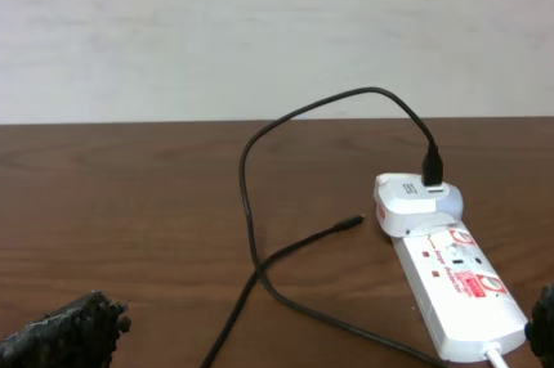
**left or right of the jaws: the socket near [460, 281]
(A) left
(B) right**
(B) right

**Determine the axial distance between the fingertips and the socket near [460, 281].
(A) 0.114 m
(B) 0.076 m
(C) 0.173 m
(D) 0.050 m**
(C) 0.173 m

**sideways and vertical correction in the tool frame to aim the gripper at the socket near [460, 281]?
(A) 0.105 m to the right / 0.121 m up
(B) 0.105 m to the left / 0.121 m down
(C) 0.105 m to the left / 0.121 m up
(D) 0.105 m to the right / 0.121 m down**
(D) 0.105 m to the right / 0.121 m down

